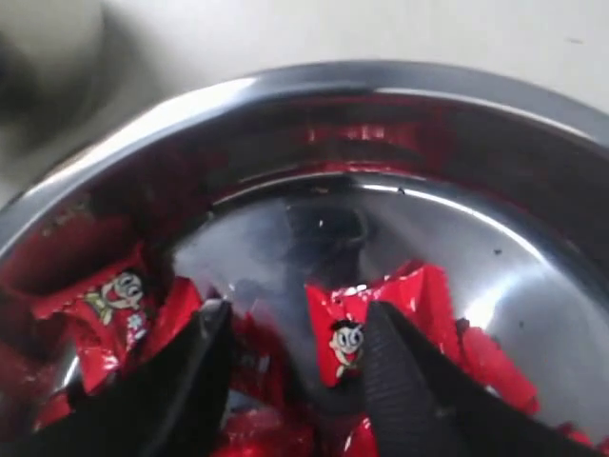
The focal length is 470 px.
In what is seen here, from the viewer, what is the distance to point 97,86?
0.143 meters

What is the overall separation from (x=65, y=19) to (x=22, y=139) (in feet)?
0.110

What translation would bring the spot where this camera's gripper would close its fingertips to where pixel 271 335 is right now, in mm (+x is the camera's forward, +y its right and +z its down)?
(15, -8, 5)

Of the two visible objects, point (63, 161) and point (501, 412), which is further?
point (63, 161)

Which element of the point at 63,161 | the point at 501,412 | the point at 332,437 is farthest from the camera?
the point at 332,437

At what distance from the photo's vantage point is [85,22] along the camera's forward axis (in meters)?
0.126

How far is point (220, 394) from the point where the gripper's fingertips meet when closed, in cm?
2.6

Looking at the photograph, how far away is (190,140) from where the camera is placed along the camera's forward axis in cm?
11.3

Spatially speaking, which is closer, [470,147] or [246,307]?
[470,147]

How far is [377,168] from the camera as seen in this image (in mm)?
132

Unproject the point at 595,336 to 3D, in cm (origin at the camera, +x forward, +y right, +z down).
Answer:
(13.0, 8.0, 3.5)

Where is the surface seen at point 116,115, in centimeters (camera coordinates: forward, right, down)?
(14.3, -5.6, -2.8)

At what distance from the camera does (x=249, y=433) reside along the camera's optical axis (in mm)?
124

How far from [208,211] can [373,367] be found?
0.207 ft

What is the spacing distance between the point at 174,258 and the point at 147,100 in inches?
1.91

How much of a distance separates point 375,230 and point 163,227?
61 millimetres

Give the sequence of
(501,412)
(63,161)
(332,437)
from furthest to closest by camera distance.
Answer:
(332,437) > (63,161) > (501,412)

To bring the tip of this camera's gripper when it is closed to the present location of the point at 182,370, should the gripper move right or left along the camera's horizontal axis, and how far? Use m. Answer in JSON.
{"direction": "left", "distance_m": 0.020}

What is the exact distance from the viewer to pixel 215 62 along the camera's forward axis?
0.142 metres

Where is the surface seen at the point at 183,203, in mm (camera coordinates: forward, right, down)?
(132, -34, -1)

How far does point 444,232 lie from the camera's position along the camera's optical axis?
0.439 ft

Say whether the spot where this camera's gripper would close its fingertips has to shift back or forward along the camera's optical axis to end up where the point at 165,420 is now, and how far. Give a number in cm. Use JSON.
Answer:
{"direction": "back", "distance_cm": 5.4}

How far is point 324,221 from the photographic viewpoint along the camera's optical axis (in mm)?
136

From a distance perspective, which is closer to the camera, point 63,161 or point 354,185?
point 63,161

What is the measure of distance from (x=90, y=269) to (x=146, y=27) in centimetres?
7.4

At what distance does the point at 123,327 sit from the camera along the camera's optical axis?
0.397ft

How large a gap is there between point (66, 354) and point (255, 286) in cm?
5.4
